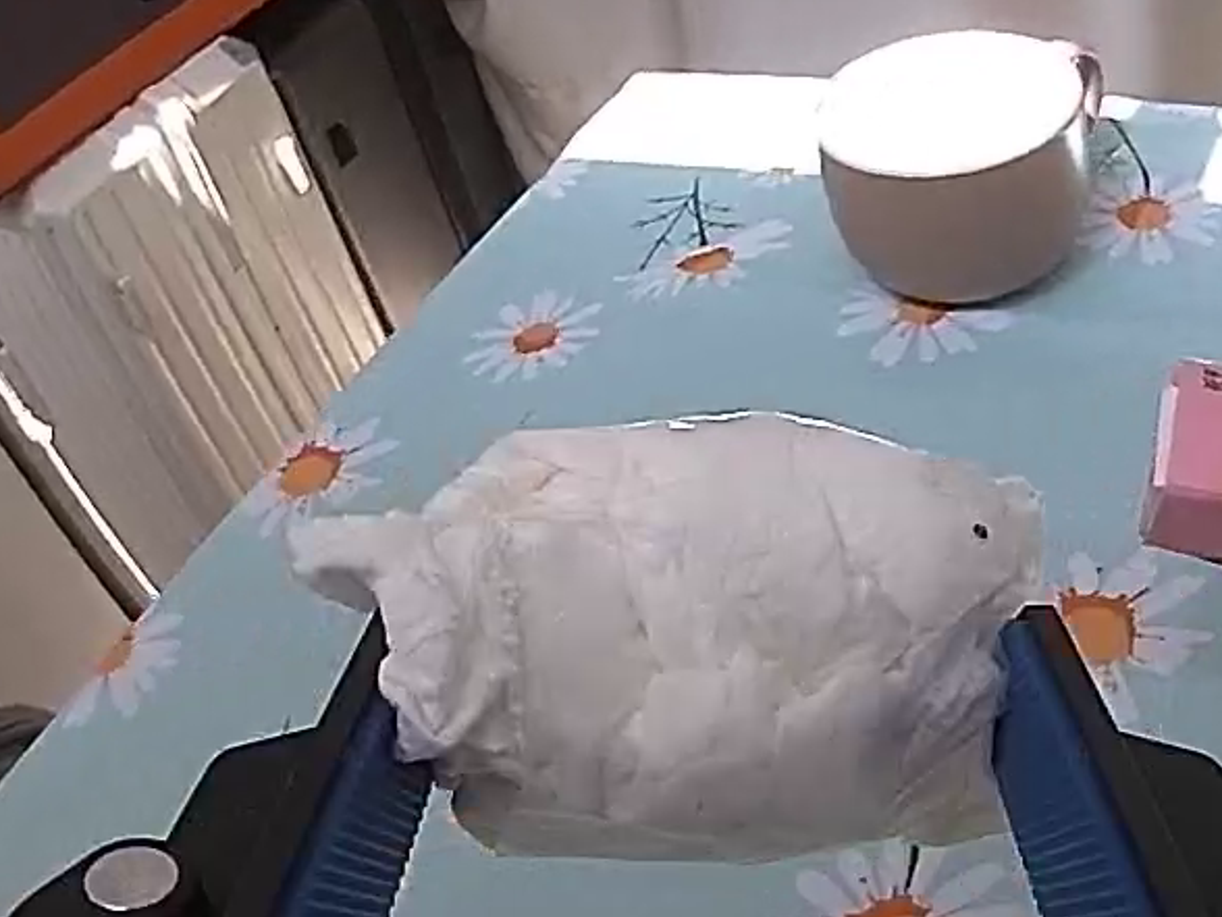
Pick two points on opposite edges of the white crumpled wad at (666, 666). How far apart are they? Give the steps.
Real size: about 4.1 cm
Opposite edges: (666, 421), (666, 861)
Size in the image = 861 - 421 = 440 px
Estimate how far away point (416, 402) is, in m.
0.492
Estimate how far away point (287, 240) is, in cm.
106.3
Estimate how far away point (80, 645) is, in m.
1.220
